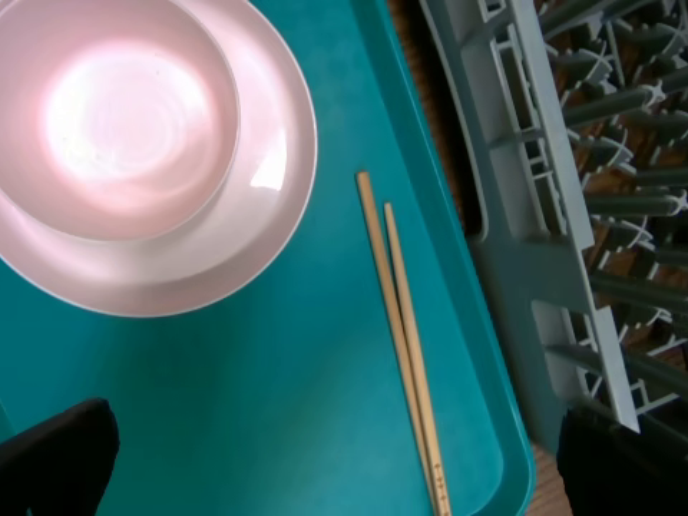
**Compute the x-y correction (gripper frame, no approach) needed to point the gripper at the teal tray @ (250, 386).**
2.1 inches to the left; 4.8 inches down

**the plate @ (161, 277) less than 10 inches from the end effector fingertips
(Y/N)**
Y

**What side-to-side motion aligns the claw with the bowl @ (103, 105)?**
5.0 inches to the left

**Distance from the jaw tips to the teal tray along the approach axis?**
5.9 inches

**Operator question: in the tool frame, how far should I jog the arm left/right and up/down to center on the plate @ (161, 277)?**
4.0 inches to the left; 2.1 inches down

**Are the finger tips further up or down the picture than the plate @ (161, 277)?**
down

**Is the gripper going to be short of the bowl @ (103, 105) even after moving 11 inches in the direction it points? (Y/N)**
N

